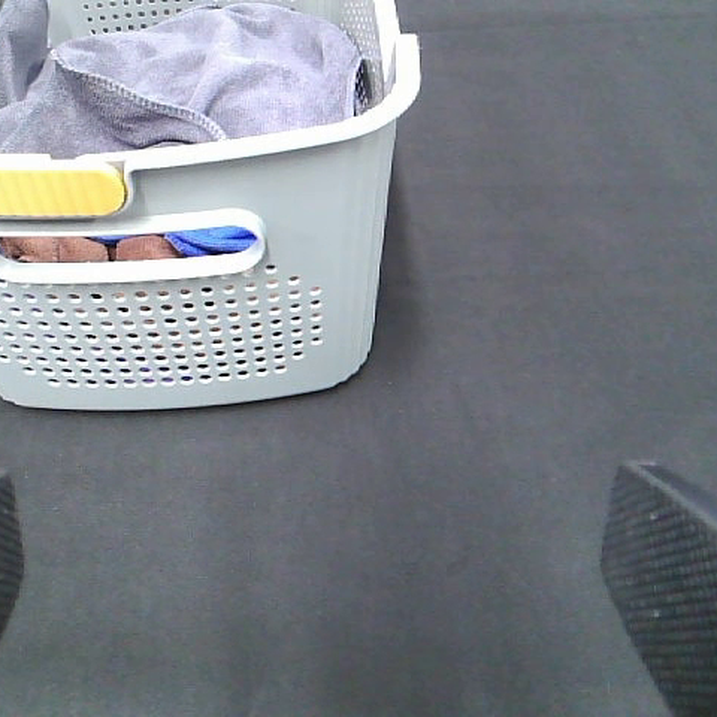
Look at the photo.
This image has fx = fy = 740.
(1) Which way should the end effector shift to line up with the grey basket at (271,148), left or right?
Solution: left
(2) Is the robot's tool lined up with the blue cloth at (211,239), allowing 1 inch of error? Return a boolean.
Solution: false
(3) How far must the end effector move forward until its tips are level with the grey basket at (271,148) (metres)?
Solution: That'd be 0.183 metres.
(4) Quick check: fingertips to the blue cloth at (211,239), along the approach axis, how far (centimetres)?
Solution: Something like 30.7 centimetres.
